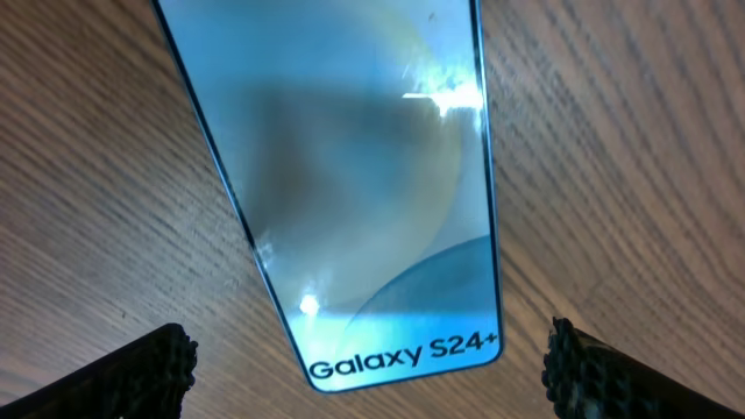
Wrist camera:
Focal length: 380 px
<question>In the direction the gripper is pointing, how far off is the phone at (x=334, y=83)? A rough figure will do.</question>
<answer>4 cm</answer>
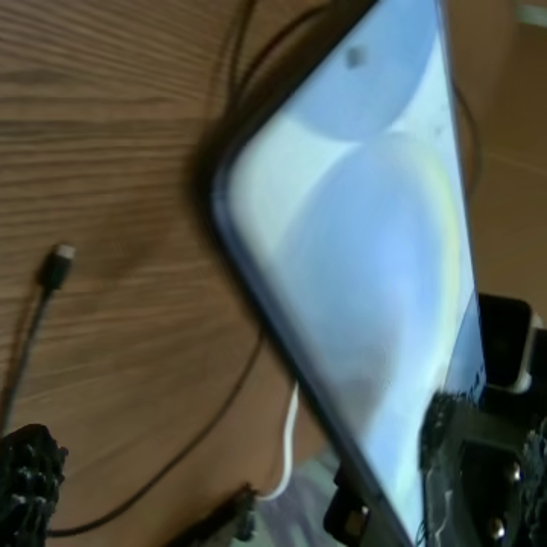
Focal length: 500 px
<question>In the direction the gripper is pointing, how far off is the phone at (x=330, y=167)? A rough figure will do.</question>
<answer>3 cm</answer>
